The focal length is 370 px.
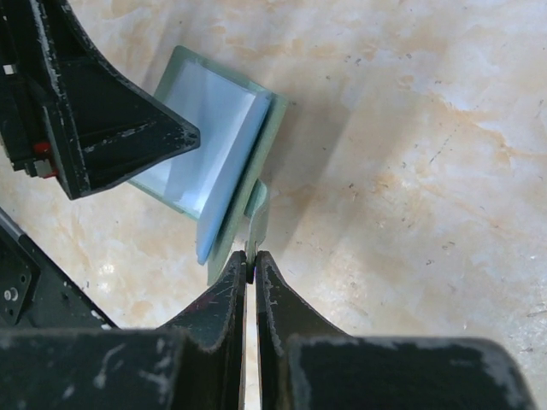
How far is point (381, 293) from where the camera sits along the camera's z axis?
21.5cm

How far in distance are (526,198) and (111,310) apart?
30.7cm

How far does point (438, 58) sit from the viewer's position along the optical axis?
0.201 m

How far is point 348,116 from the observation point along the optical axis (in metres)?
0.223

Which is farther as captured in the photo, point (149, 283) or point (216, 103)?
point (149, 283)

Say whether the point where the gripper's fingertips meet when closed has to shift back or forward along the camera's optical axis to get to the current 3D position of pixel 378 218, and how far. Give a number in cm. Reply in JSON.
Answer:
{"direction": "forward", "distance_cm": 6.7}

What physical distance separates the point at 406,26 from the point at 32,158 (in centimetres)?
21.0

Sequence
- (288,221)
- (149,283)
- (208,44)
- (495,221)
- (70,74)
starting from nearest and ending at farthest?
1. (70,74)
2. (495,221)
3. (288,221)
4. (208,44)
5. (149,283)

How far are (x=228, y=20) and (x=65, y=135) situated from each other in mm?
151

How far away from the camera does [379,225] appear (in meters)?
0.215

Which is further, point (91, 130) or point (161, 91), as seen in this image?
point (161, 91)

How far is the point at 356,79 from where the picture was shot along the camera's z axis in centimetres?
22.0

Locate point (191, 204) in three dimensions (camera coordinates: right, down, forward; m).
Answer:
(-0.057, 0.000, 0.254)

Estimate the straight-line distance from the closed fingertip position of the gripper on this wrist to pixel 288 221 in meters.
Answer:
0.093

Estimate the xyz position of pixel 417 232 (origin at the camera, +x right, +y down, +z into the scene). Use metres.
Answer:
(0.080, 0.015, 0.206)

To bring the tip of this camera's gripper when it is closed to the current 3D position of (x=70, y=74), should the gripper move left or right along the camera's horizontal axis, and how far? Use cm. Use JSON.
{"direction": "left", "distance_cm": 8.4}

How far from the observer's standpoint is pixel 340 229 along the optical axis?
225mm

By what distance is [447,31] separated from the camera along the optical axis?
0.199 metres

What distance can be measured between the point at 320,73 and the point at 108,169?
0.449ft

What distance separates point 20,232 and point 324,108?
33.4 centimetres

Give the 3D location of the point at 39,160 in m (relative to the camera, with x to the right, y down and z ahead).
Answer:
(-0.117, -0.022, 0.180)

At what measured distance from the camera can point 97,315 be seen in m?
0.317

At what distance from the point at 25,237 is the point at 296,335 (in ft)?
1.273

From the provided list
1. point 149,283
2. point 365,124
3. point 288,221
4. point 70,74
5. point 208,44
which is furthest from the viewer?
point 149,283

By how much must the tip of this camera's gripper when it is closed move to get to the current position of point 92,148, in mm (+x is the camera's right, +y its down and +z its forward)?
(-82, -50, 32)

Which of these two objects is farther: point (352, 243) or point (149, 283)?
point (149, 283)

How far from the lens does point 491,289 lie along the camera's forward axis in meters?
0.191
